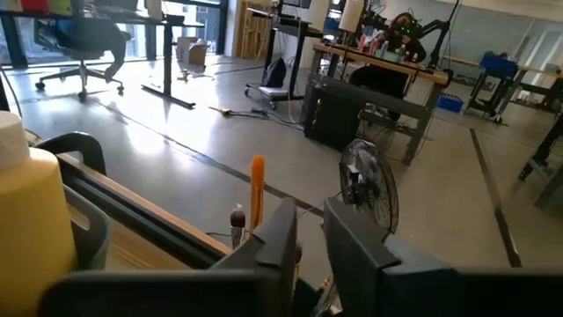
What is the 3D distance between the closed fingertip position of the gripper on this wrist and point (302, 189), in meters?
1.92

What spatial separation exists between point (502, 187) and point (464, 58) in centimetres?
320.3

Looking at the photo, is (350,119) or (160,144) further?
(350,119)

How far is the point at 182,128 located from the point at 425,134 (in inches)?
114.66

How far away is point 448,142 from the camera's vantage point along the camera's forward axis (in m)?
3.55

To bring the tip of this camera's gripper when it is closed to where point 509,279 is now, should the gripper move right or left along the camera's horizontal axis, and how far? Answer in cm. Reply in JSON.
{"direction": "right", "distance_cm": 1.7}

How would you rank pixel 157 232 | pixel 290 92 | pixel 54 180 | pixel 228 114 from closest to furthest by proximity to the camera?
pixel 54 180, pixel 157 232, pixel 228 114, pixel 290 92

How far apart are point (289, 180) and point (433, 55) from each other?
1962mm

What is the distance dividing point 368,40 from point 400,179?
4.499ft

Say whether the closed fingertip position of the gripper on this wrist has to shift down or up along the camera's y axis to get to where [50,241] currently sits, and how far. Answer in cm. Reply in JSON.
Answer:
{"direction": "down", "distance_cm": 3.3}

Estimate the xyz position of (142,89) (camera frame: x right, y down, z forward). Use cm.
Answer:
(-158.8, -75.3, 309.7)

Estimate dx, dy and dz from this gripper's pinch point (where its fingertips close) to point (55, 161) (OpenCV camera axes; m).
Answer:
(-0.150, -0.017, 0.061)

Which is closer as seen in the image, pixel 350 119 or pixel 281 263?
pixel 281 263

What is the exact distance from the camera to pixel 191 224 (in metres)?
1.50

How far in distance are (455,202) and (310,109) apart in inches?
58.95

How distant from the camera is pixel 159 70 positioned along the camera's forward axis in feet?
12.00

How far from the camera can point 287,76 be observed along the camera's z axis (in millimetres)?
3739

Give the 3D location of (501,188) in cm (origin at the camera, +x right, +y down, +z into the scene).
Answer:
(202.1, 28.8, 266.5)

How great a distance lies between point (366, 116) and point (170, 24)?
194.4 cm

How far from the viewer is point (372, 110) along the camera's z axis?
283.3 centimetres

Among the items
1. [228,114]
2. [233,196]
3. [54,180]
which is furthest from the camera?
[228,114]

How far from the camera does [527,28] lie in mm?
4520

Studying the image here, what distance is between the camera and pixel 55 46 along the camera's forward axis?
2.10 meters

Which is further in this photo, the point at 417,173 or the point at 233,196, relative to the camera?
the point at 417,173

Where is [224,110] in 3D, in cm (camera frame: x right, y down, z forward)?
(-66.2, -50.5, 301.5)

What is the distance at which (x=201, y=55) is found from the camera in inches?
167.68

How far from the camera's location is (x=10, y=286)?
16.6cm
